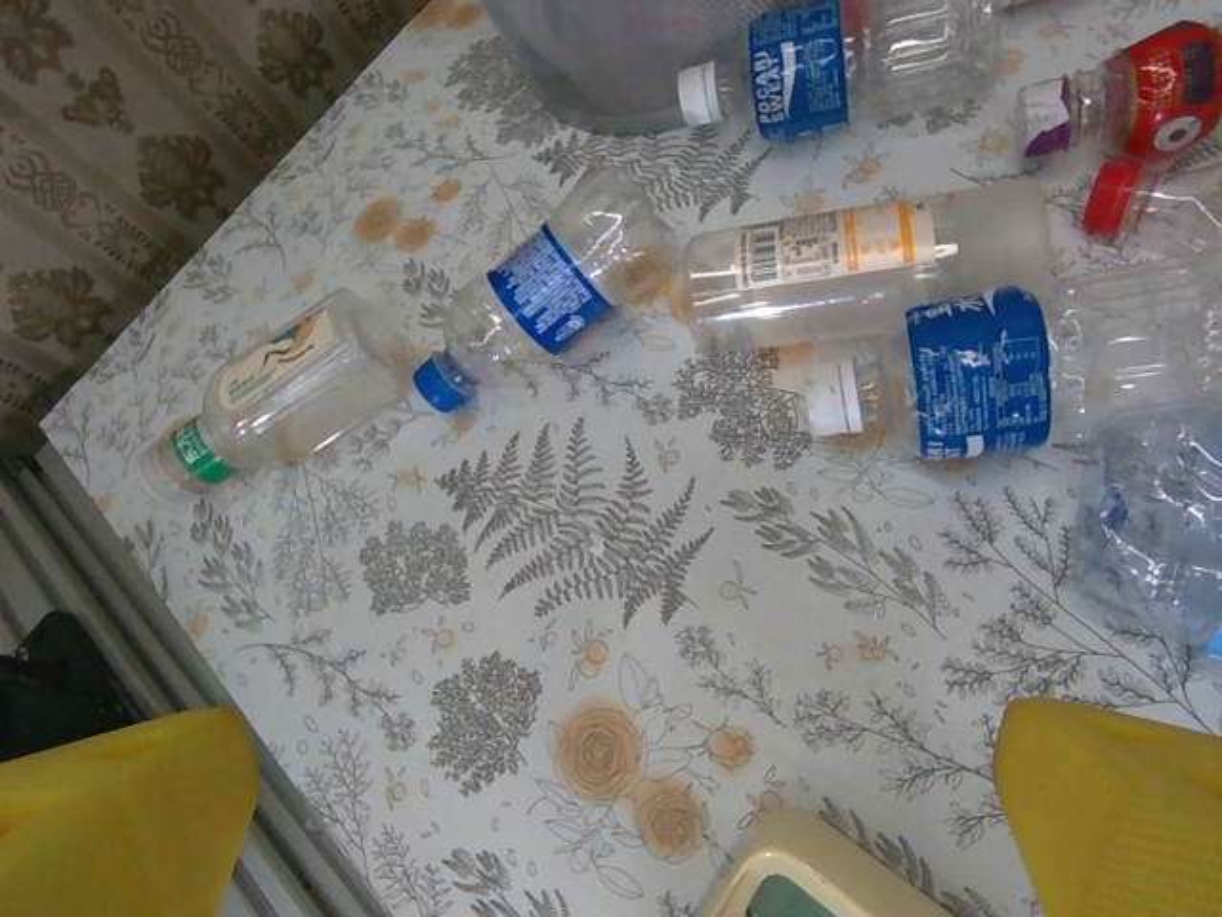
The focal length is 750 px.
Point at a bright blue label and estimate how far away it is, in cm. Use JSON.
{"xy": [982, 358], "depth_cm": 27.4}
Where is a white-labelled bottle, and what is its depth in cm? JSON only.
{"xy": [833, 276], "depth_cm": 31.7}
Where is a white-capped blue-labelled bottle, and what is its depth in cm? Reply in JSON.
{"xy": [825, 65], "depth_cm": 36.9}
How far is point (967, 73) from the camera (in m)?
0.382
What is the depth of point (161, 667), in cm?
42.7
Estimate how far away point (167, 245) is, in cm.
61.9
